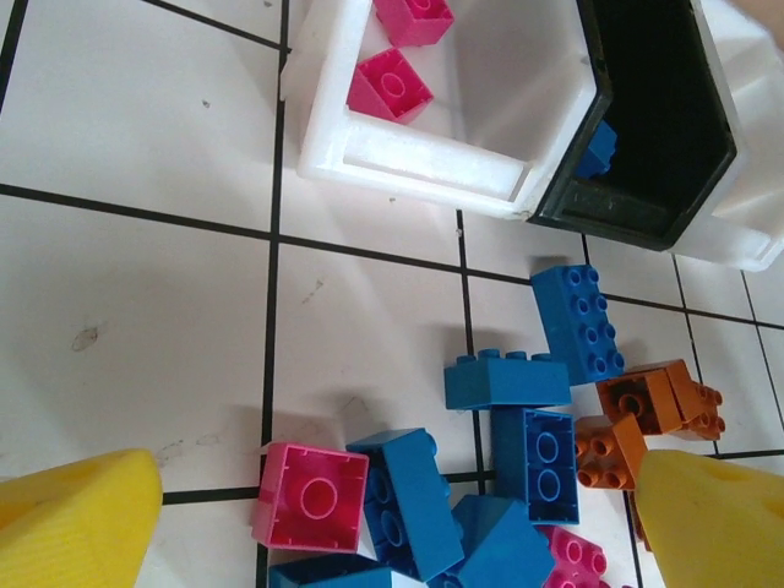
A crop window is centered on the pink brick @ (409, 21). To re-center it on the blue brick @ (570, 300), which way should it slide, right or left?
Right
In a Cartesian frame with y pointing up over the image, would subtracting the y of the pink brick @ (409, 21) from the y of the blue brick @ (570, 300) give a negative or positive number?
Negative
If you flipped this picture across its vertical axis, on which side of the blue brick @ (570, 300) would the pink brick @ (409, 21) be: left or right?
Right
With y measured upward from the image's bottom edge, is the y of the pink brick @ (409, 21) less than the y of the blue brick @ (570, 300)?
No
